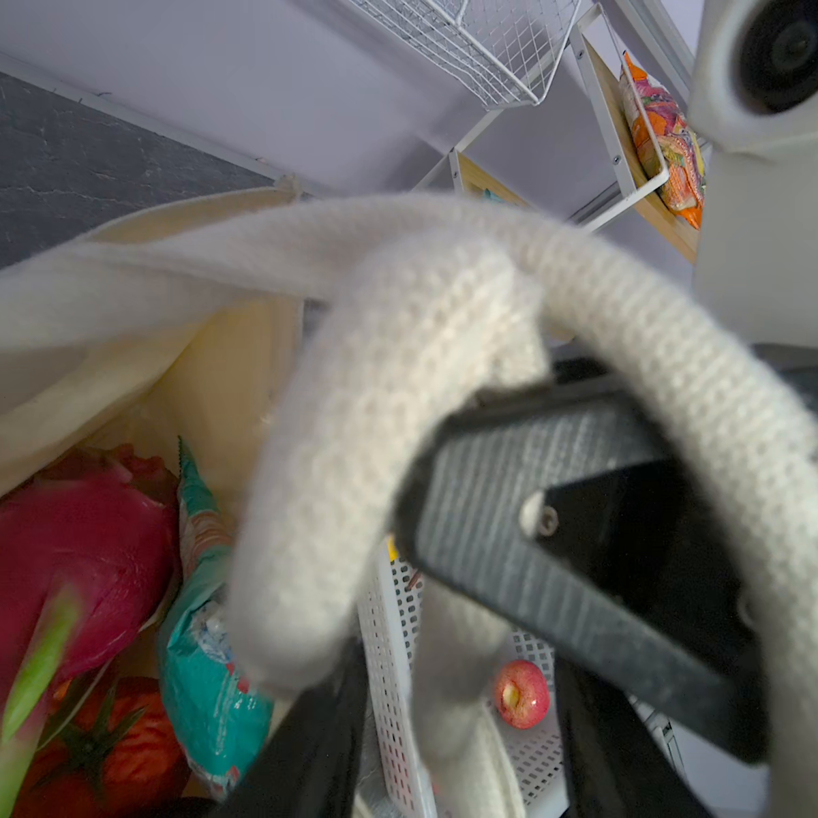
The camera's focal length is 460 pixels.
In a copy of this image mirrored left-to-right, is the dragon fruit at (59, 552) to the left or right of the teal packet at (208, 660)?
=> right
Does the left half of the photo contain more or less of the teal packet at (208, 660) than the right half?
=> more
